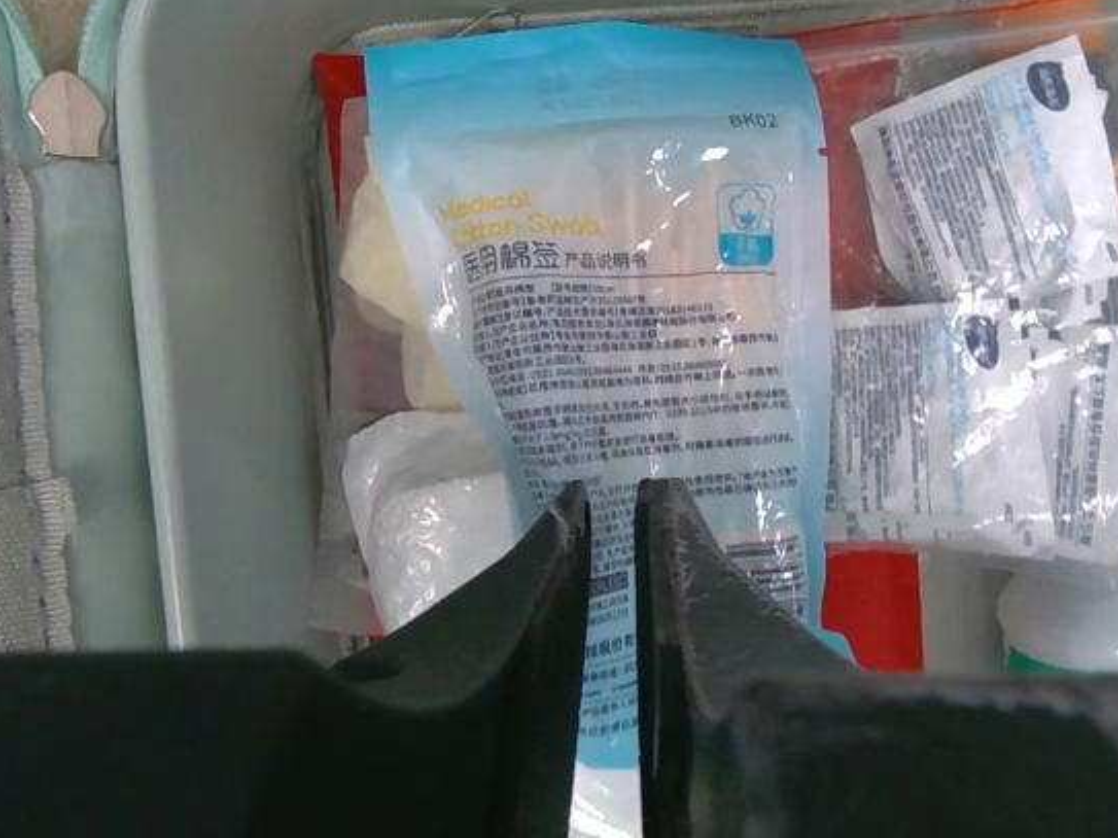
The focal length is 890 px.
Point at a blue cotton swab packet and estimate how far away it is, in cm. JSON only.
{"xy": [624, 241], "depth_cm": 17.3}
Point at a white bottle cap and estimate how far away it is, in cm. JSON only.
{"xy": [1108, 622], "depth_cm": 18.8}
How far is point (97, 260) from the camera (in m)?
0.142
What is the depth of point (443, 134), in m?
0.173
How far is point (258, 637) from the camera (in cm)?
17.2
